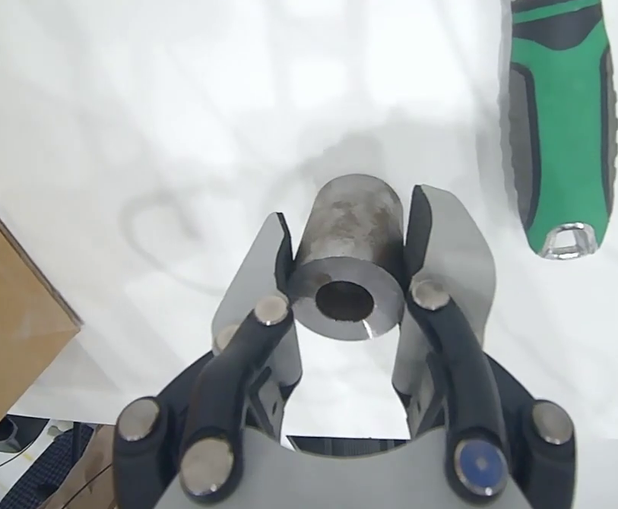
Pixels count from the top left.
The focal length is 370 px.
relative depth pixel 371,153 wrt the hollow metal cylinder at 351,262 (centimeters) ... 4
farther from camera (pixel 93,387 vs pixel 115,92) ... pixel 93,387
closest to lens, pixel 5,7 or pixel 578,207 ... pixel 578,207
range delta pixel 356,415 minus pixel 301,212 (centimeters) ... 9
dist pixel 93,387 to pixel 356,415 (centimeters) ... 22
